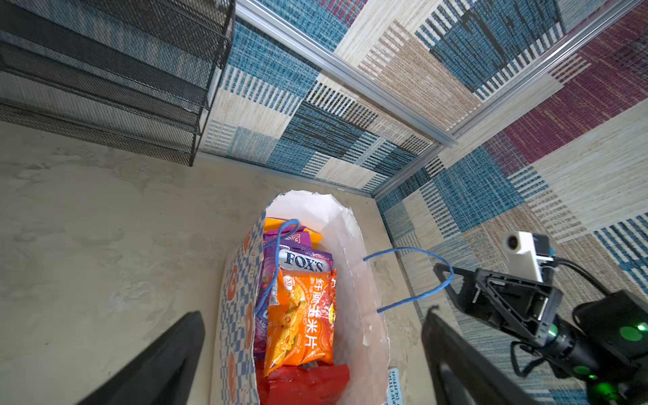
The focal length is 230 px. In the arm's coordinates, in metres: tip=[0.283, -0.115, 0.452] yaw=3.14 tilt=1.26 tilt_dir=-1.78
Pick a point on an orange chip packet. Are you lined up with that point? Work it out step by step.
Orange chip packet: pixel (302, 298)
Spot straight below the gripper: (164, 392)
Offset right in the image ≈ 0.108 m
Offset up in the image ≈ 0.084 m
Image right, in the arm's axes = (cos(yaw), sin(yaw)) = (cos(3.14), sin(3.14)) = (-1.000, 0.002)
Image up, in the arm's axes = (-sin(yaw), cos(yaw)) = (-0.002, -1.000)
Move = offset right × image right + offset up × image up = 0.108 × (-1.000, 0.002) + 0.084 × (-0.002, -1.000) = (-0.108, -0.084) m
Target = tip + move = (0.283, -0.115) + (-0.108, -0.084) = (0.175, -0.199) m
Length of the move = √((-0.108)² + (-0.084)²) = 0.137 m
Lined up (within 0.02 m)? 0.137 ≥ 0.02, so no
